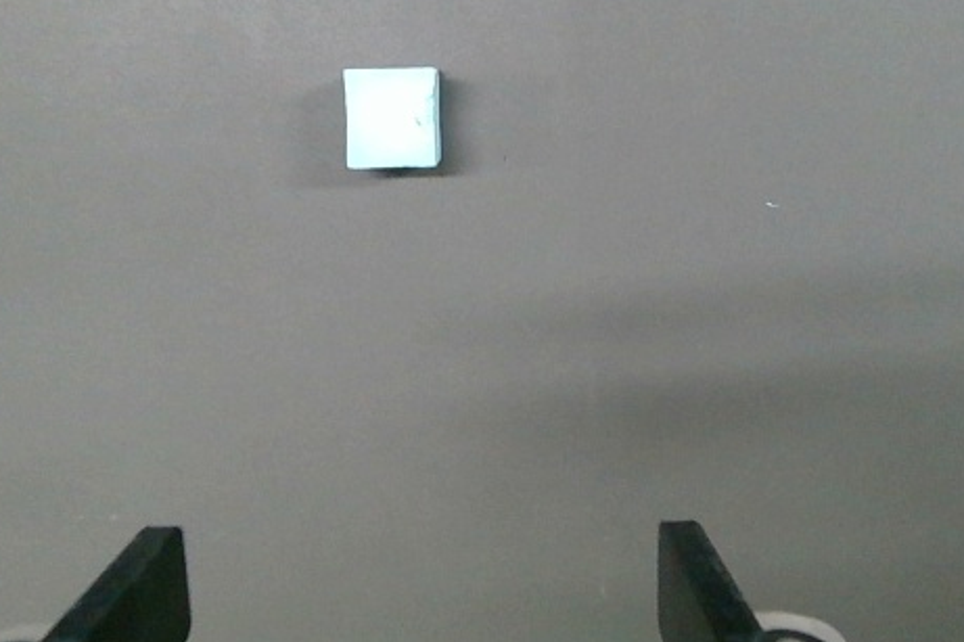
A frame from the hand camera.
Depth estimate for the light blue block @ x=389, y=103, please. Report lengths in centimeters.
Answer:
50.9cm
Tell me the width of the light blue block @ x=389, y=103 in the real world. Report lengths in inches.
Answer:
2.2in
